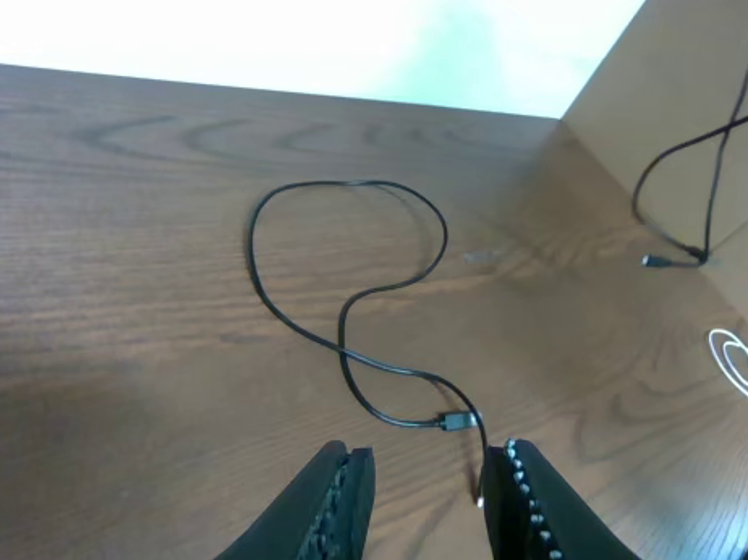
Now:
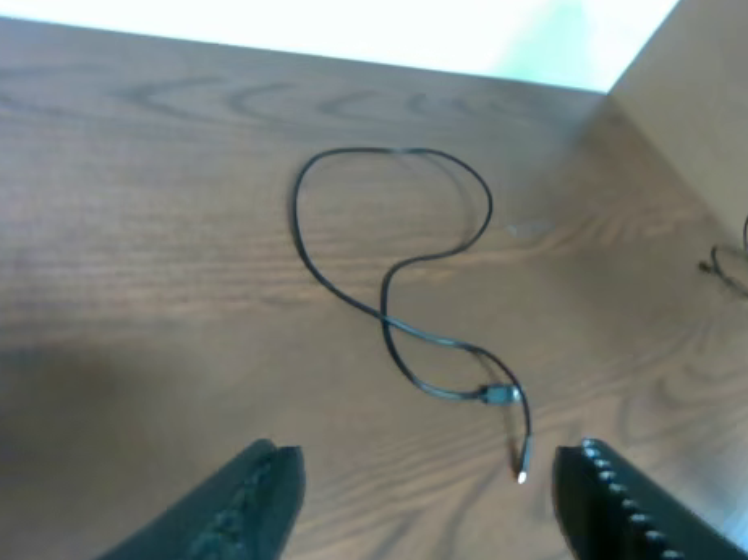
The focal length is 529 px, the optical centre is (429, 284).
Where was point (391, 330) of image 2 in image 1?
[348, 362]
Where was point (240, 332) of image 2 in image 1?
[196, 371]
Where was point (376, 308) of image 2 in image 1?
[333, 340]
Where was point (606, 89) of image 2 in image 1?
[558, 116]
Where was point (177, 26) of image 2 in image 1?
[130, 66]
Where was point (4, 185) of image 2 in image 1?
out of view
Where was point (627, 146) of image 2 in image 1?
[579, 170]
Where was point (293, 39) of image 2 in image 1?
[249, 76]
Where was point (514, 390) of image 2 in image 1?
[471, 416]
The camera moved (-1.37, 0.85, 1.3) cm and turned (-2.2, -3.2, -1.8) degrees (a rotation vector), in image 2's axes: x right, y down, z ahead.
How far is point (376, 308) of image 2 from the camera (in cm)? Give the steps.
Match in image 1: (333, 340)
Lens distortion: small
Without the rotation = (333, 340) rotated by (2.2, 3.2, 1.8) degrees = (362, 317)
Parallax in x = 362 - 376 = -14 px
Pixels from centre = 362 - 429 = -67 px
Depth = (focal length * move right - pixels from centre * move ahead) / parallax = (529 * (-1.37) - (-67) * 1.3) / (-14) = (-724.73 - (-87.1)) / (-14) = -637.63 / (-14) = 45.5 cm
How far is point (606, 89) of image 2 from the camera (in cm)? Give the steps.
Match in image 1: (558, 116)
Lens distortion: small
Without the rotation = (558, 116) rotated by (2.2, 3.2, 1.8) degrees = (597, 95)
Parallax in x = 597 - 606 = -9 px, too small to triangulate
Depth by eye ~ 106.8 cm
